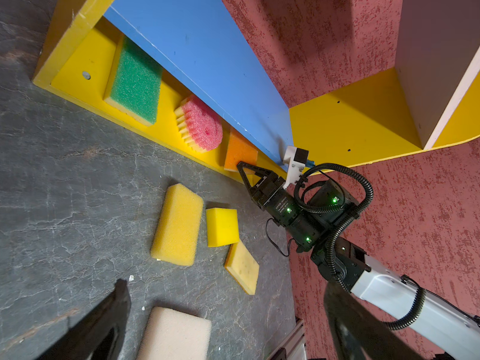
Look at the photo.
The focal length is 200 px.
- Suppose the green sponge located at (x=132, y=89) gets nudged to the right in the picture; would it end up more centred?
a. no
b. yes
- b.
- Would a rightward sideways sweep of the gripper, in the camera's view, be the direction that could clip the yellow sponge located at (x=178, y=226)?
a. yes
b. no
- b.
- Suppose the gripper grabbed at its current spot and missed the yellow sponge located at (x=178, y=226); from the camera's view, was the miss to the right or left of the yellow sponge located at (x=178, y=226)?
a. left
b. right
- b.
- Were the photo printed and hung upside down on a wall, which of the cream rectangular foam sponge located at (x=176, y=334) or the yellow sponge located at (x=178, y=226) would be seen nearer the ceiling?
a. the cream rectangular foam sponge
b. the yellow sponge
- a.
